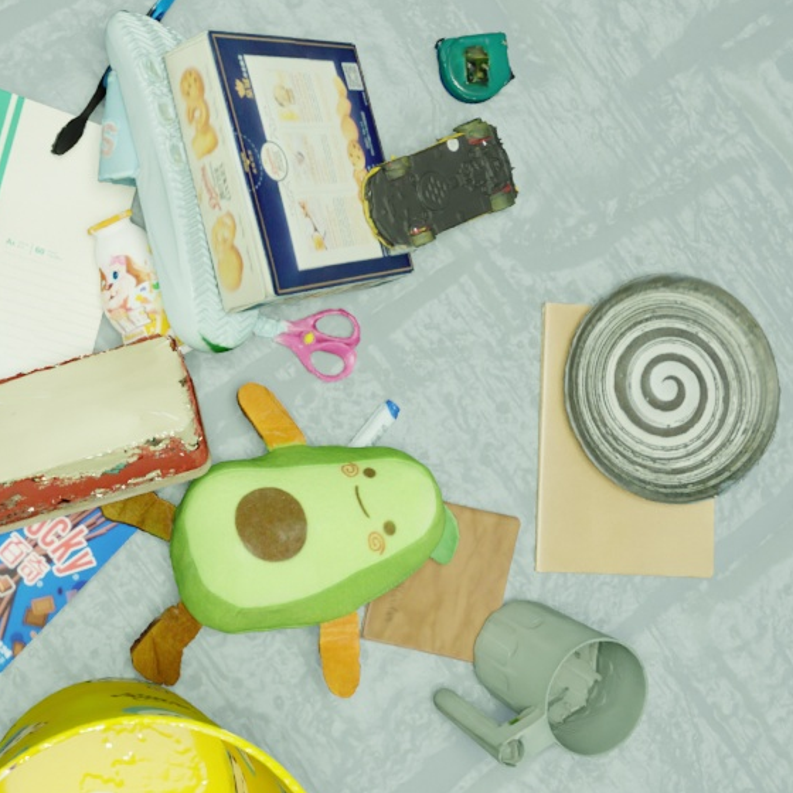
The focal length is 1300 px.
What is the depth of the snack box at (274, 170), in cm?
90.8
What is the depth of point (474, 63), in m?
0.99
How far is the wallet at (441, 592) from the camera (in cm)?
97.0
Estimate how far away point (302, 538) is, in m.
0.85
